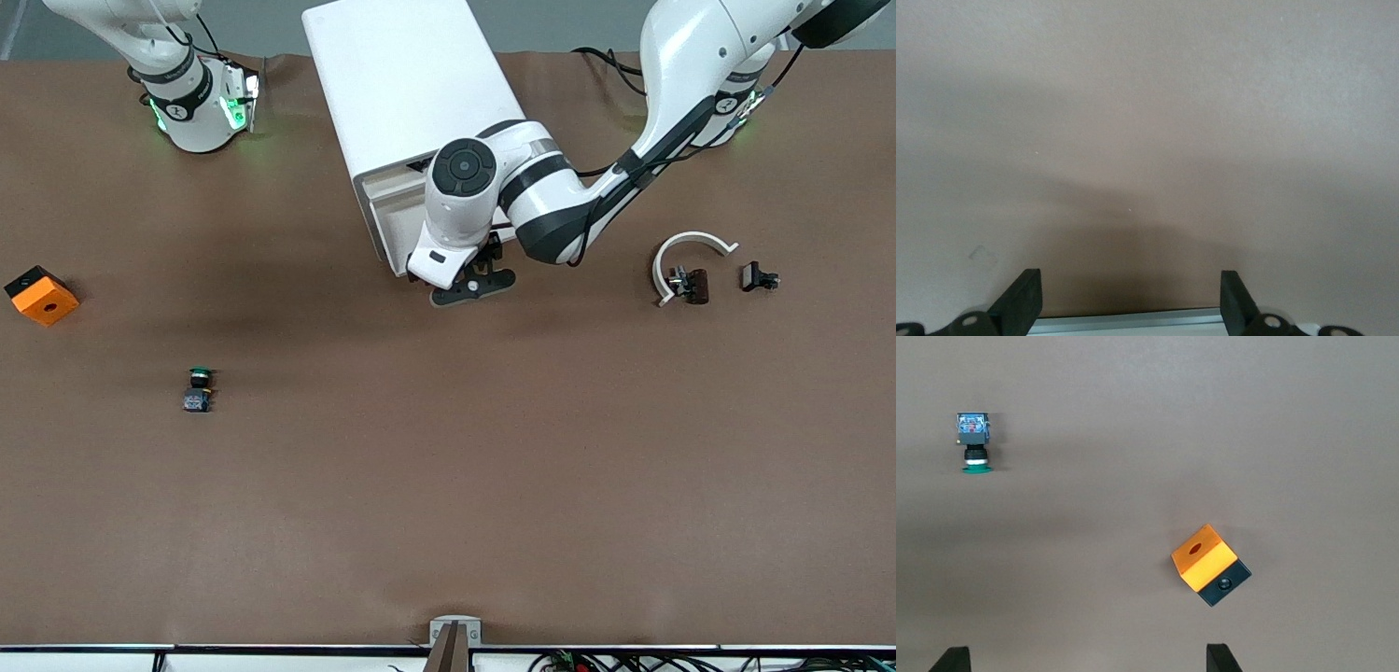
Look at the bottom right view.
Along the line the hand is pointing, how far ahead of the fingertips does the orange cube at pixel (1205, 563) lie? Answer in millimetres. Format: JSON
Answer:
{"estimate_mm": 351}
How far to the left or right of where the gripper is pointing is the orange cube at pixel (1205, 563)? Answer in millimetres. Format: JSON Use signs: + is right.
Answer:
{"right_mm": 130}
